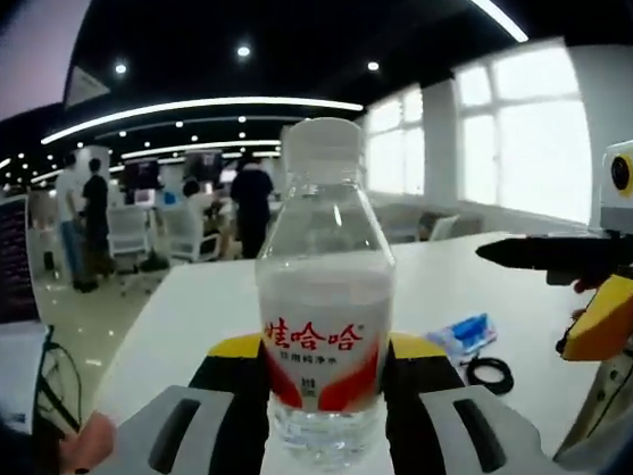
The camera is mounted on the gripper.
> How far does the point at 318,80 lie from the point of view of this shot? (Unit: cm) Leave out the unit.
342
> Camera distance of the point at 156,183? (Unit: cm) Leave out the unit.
277
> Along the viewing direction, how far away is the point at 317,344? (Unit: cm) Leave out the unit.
8
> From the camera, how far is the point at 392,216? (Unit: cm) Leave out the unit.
276
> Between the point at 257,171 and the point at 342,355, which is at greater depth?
point at 257,171
